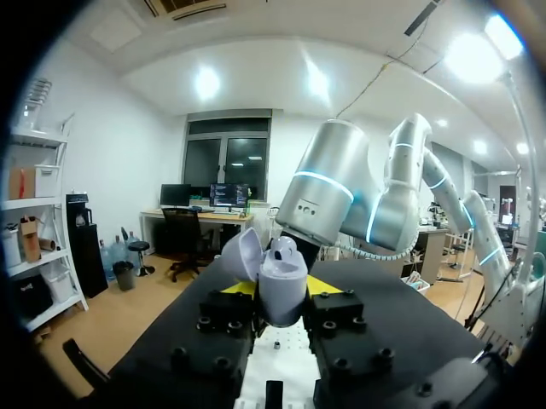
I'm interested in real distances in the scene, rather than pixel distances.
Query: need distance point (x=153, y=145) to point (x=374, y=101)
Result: 3.56 meters
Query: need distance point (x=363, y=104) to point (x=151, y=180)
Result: 3.60 meters
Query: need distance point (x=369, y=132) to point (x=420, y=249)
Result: 2.12 meters
